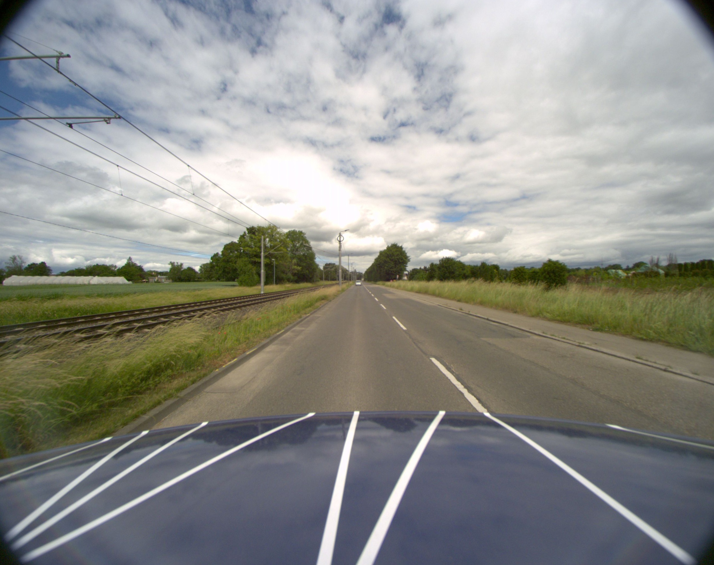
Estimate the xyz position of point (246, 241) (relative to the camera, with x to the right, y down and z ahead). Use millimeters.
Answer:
(-25418, -9306, 58110)

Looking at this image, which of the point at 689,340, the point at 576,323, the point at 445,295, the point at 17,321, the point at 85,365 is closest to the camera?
the point at 85,365

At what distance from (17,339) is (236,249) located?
167ft

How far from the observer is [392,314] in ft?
41.2

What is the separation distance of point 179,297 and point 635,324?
2630cm

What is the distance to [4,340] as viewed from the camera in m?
7.50

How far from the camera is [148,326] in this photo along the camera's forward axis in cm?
1021

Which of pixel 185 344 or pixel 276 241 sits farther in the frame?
pixel 276 241

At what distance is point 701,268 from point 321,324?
61383 millimetres

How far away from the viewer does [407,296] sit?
1015 inches

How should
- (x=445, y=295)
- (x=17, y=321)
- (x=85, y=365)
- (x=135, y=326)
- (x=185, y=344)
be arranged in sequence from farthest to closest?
(x=445, y=295)
(x=17, y=321)
(x=135, y=326)
(x=185, y=344)
(x=85, y=365)

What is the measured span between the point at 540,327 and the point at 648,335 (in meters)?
2.66

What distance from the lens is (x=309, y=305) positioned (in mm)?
13026

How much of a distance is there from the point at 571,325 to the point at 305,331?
8917 mm

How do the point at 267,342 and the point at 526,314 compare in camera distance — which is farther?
the point at 526,314

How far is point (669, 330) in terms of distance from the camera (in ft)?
19.9

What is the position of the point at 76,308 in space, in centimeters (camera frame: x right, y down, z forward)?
(-1480, 140, 1336)

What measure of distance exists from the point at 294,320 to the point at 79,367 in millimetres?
8342

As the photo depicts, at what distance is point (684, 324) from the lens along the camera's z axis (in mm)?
5882

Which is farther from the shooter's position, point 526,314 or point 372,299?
point 372,299

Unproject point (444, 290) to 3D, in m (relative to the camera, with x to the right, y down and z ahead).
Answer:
(8.27, 0.77, 23.79)

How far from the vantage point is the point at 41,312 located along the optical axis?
1181cm

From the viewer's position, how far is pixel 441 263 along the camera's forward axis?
38100mm
